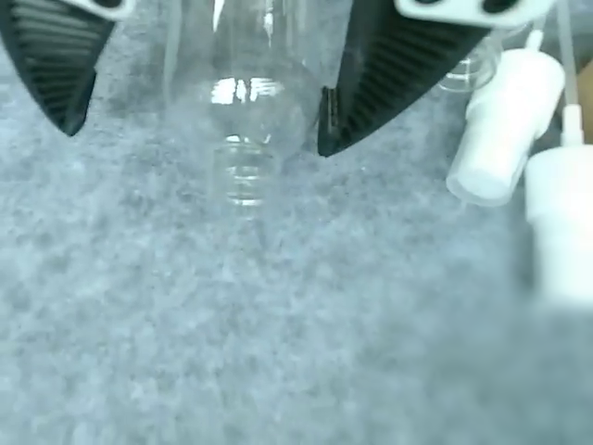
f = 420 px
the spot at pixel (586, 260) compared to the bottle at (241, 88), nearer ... the spot at pixel (586, 260)
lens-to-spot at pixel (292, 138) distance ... 13 cm
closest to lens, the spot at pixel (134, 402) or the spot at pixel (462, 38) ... the spot at pixel (462, 38)
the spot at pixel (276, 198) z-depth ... 12 cm
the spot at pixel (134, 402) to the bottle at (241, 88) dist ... 9 cm
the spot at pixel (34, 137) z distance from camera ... 13 cm
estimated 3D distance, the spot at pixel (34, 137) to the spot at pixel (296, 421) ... 11 cm
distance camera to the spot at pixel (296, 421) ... 10 cm
